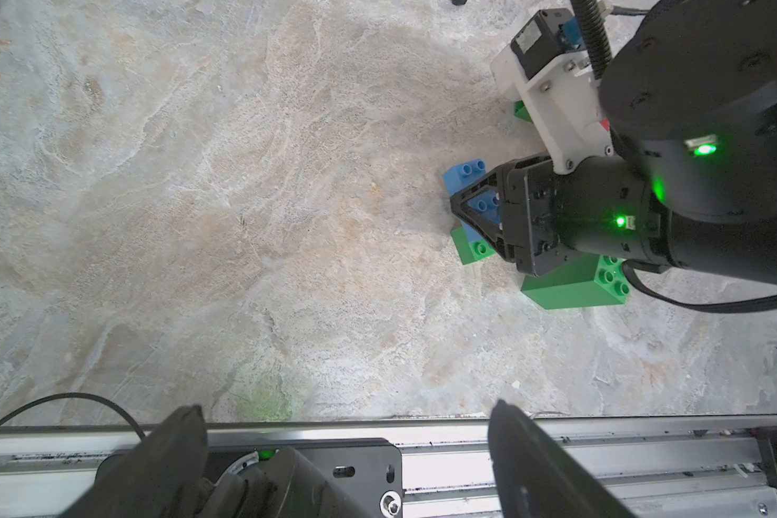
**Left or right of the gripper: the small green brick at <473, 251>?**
For alignment with the small green brick at <473, 251>, the direction of travel is right.

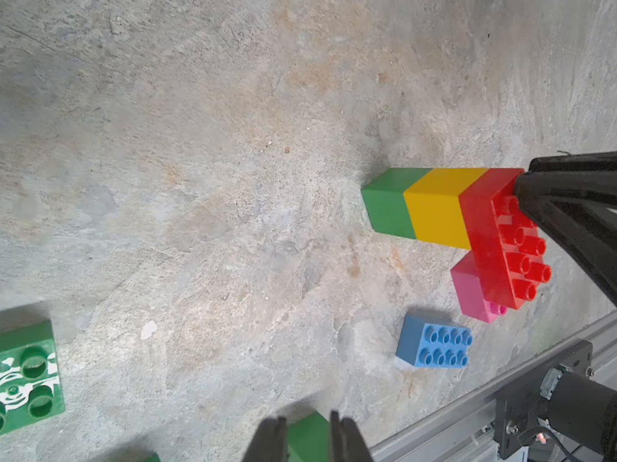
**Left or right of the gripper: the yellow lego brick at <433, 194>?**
For alignment with the yellow lego brick at <433, 194>, the direction of travel is right.

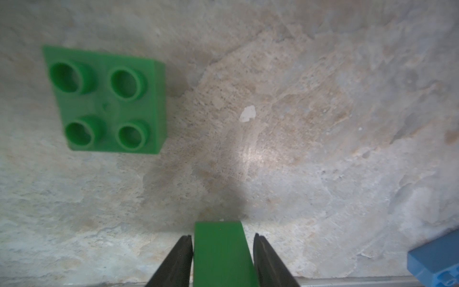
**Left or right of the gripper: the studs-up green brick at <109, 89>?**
For alignment with the studs-up green brick at <109, 89>, the direction of travel is left.

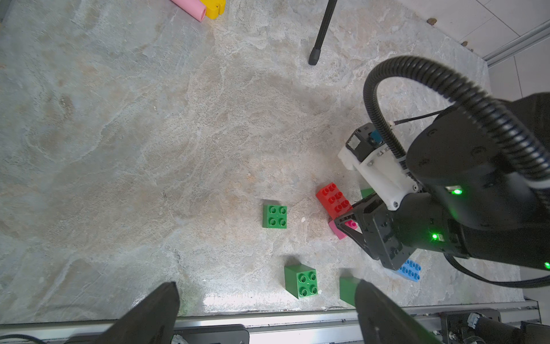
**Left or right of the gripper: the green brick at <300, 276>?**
For alignment with the green brick at <300, 276>, the direction of travel is right.

